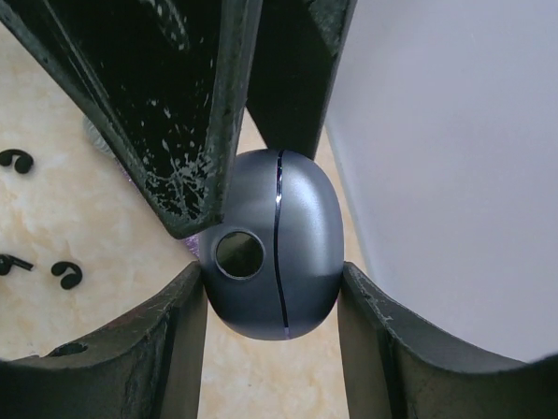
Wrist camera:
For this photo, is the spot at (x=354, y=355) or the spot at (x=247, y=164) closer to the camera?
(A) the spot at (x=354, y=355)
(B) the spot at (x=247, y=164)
(A) the spot at (x=354, y=355)

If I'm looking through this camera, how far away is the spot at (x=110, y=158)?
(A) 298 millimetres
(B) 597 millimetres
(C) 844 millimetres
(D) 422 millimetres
(D) 422 millimetres

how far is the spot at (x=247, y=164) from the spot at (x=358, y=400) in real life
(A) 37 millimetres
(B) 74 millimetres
(B) 74 millimetres

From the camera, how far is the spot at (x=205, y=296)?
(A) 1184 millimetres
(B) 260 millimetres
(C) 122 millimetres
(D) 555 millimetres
(C) 122 millimetres

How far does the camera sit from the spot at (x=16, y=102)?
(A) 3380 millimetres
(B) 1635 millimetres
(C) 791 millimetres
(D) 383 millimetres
(D) 383 millimetres

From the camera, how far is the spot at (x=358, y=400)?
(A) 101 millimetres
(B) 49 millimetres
(A) 101 millimetres

